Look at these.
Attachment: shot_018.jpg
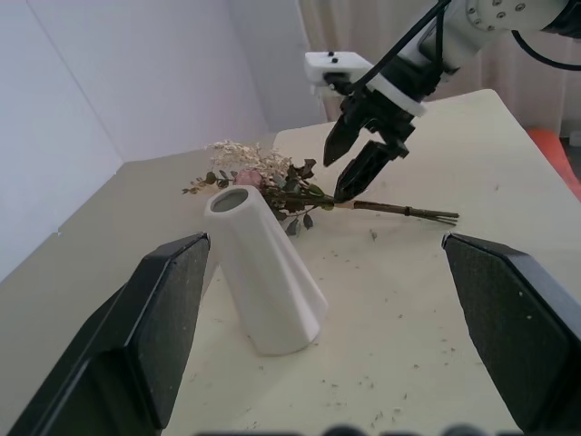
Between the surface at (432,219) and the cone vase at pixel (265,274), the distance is 0.212 m.
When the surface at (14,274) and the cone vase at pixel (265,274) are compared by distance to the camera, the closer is the cone vase at pixel (265,274).
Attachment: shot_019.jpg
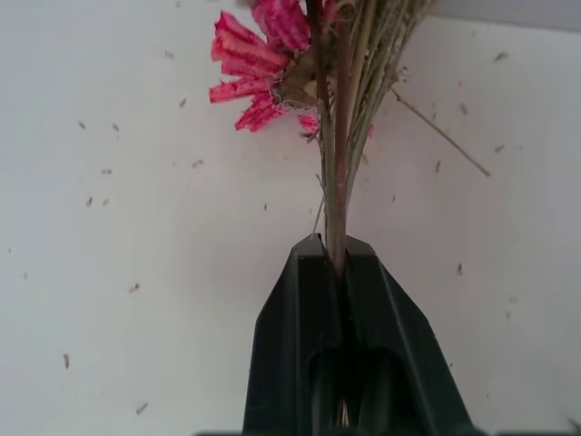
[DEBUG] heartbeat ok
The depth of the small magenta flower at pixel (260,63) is 0.105 m.
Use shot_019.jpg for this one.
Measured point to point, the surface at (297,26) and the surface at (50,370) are 0.137 m apart.
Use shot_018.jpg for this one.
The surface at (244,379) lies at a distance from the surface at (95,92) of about 0.794 m.
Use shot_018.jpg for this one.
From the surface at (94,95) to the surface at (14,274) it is 0.443 m.
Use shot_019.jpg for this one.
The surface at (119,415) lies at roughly 0.117 m from the camera.
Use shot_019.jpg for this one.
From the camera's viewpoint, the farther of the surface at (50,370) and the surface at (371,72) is the surface at (50,370).
